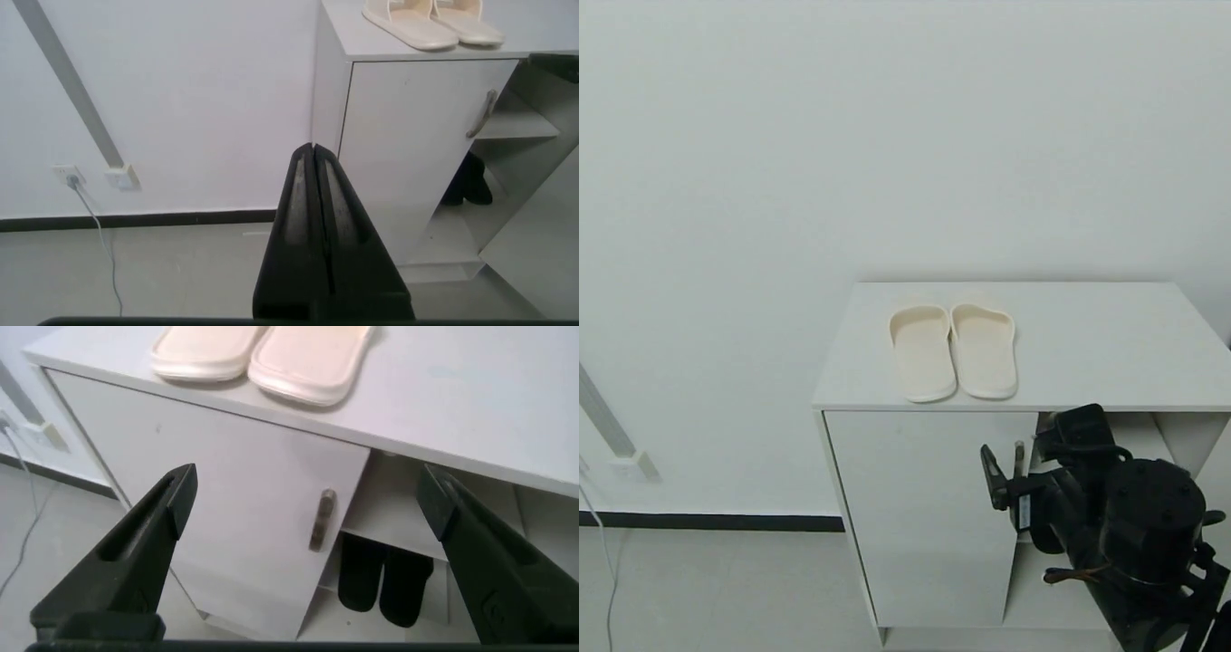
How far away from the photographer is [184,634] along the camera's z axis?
735 mm
